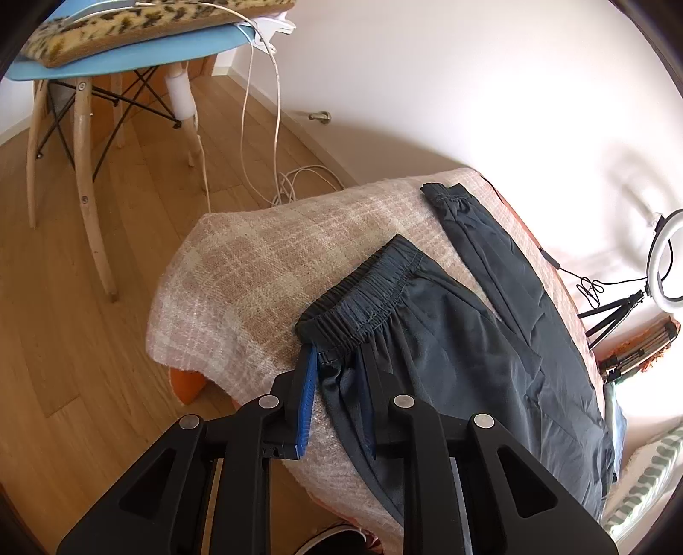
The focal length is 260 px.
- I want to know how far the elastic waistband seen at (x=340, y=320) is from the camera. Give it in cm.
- Roughly 12.6 centimeters from the viewpoint.
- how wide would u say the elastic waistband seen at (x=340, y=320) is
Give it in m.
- It's about 0.033 meters across.
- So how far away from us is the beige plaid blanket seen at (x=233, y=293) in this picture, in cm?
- The depth is 12.9 centimeters.
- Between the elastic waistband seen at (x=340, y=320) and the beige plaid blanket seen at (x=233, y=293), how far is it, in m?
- Around 0.057 meters.
